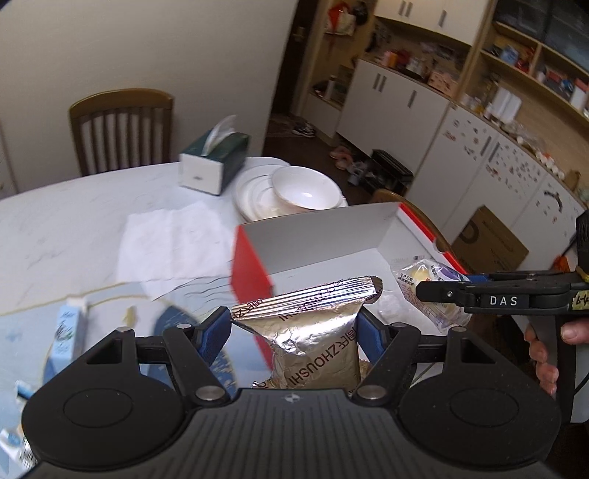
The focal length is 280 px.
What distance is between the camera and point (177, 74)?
88.5 centimetres

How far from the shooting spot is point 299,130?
2.656 meters

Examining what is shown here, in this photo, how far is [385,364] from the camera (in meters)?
0.072

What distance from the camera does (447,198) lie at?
1703mm

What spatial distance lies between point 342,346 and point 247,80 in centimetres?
123.4

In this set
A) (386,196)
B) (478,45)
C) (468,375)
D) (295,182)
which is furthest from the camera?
(478,45)

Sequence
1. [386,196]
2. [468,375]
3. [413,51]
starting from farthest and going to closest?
[413,51] → [386,196] → [468,375]

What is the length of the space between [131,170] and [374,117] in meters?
2.096

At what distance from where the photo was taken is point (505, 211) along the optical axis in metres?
1.336

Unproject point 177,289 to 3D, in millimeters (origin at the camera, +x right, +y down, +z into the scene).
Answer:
(-151, 57, 340)

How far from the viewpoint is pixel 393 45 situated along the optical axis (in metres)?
1.953

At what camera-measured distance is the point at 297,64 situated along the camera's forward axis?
256.3cm

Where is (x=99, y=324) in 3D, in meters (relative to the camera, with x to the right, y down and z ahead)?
(-0.238, 0.097, 0.272)

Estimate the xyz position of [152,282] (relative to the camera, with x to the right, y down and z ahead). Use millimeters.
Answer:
(-187, 49, 335)

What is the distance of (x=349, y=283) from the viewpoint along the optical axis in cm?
15.6

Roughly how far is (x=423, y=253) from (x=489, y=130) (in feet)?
5.150

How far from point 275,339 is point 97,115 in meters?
1.158

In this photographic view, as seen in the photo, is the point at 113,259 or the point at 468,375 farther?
the point at 113,259

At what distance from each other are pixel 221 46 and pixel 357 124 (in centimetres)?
164.6

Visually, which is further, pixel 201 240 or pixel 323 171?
pixel 323 171

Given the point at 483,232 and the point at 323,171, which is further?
the point at 323,171

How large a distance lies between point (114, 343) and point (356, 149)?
2624 mm

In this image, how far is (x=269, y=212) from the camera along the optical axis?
44.2 centimetres
